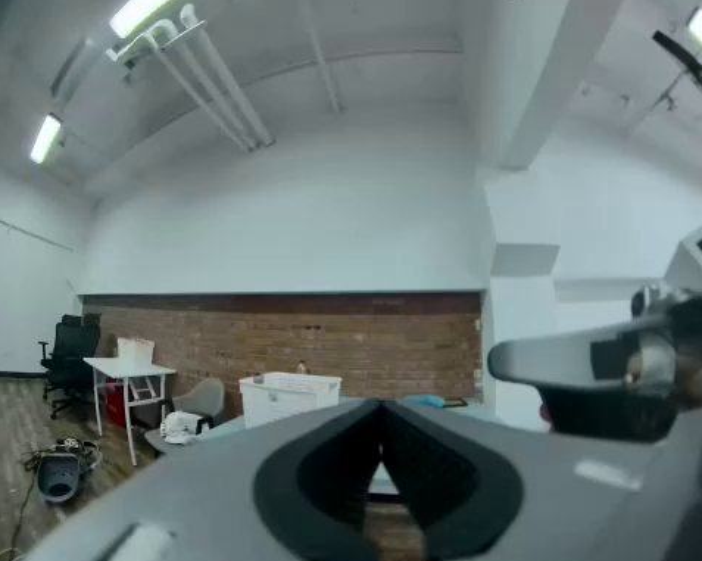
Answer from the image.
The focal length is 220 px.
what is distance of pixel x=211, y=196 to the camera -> 1.86 metres
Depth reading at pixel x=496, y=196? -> 1.07 metres
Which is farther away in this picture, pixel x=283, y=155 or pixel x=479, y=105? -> pixel x=283, y=155
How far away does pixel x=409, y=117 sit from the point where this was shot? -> 1.62 metres
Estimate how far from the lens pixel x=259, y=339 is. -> 1.54 metres
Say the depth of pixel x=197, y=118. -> 1.77 metres
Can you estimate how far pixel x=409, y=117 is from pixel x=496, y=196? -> 1.12 metres
